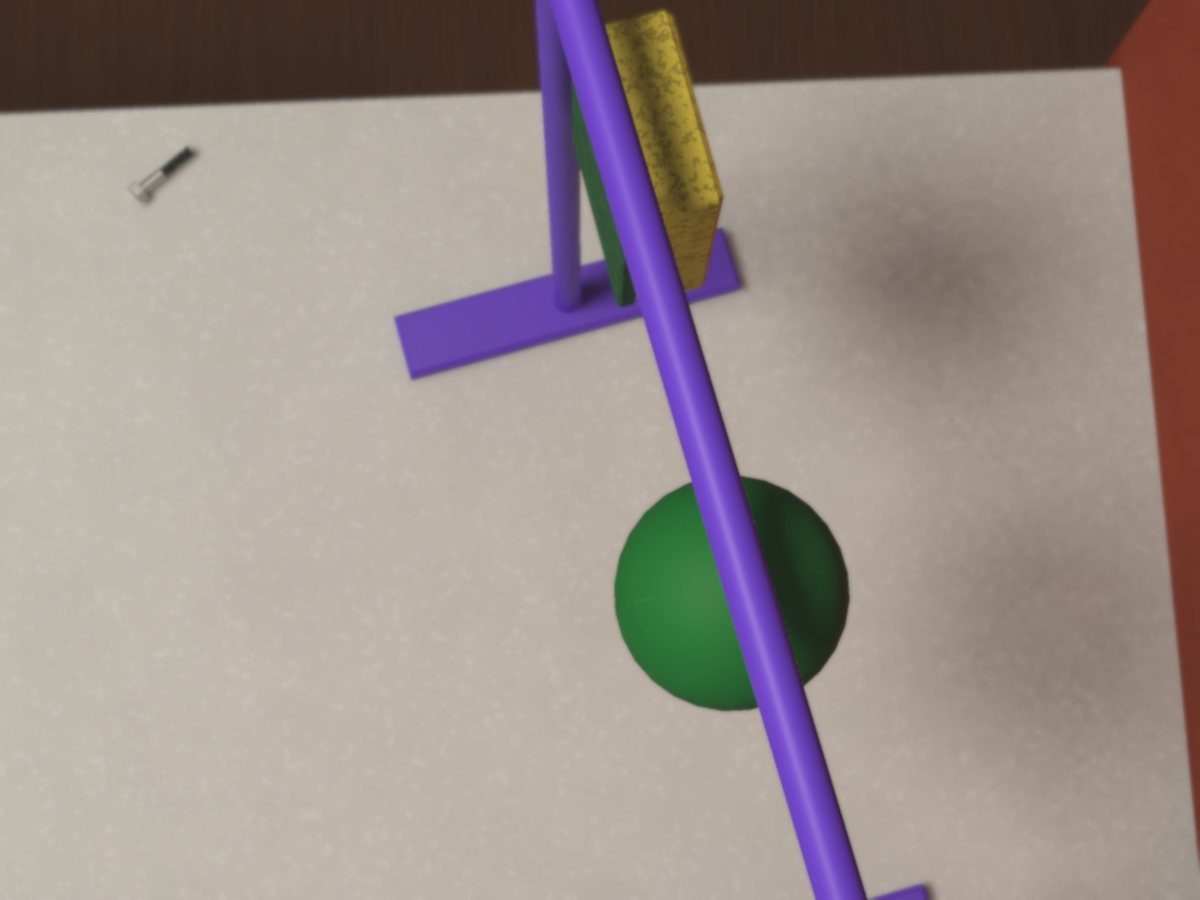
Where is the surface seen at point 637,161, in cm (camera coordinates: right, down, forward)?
(1.0, -7.6, 51.3)

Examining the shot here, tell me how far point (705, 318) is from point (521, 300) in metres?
0.087

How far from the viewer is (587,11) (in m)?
0.519

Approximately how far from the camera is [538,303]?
90.8 centimetres

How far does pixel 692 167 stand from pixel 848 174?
39.5cm

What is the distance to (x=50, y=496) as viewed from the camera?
0.902 m

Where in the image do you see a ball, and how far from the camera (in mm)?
(693,603), 522 mm

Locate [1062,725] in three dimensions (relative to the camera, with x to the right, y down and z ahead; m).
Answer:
(0.210, 0.125, 0.887)

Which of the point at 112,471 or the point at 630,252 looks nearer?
the point at 630,252

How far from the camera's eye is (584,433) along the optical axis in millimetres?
909

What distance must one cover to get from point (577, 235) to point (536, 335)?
12.0 centimetres

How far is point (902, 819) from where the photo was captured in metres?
0.879

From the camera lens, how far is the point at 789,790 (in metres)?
0.486

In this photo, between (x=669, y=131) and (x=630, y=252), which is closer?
(x=630, y=252)

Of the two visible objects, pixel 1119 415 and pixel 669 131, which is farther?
pixel 1119 415

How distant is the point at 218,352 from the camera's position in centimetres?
91.5

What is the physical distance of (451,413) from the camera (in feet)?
2.986

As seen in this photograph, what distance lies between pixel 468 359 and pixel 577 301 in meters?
0.058
